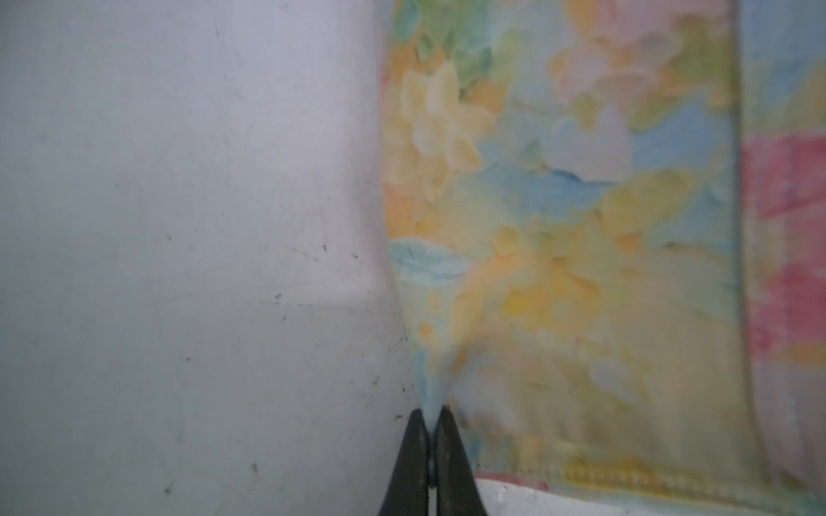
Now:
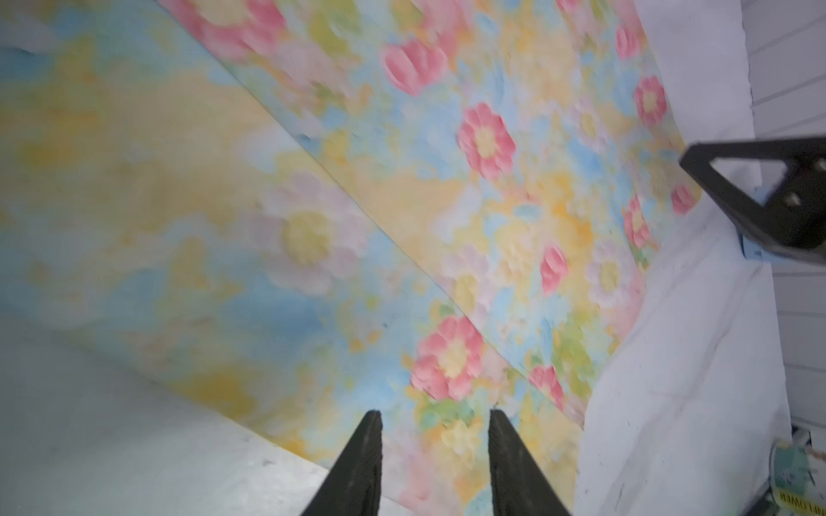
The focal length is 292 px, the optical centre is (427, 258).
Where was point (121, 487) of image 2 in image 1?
[245, 428]
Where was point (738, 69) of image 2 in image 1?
out of view
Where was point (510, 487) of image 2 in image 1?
on the gripper
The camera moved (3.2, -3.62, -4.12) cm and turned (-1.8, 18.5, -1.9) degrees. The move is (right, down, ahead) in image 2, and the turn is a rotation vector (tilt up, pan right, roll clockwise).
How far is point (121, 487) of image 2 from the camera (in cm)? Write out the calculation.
In image 1: (245, 428)
Lens distortion: small, but non-square pixels can throw off triangulation
Depth by eye ≈ 10.8 cm
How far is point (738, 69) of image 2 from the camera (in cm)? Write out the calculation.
In image 1: out of view, so can't triangulate
Depth by eye ≈ 37.5 cm
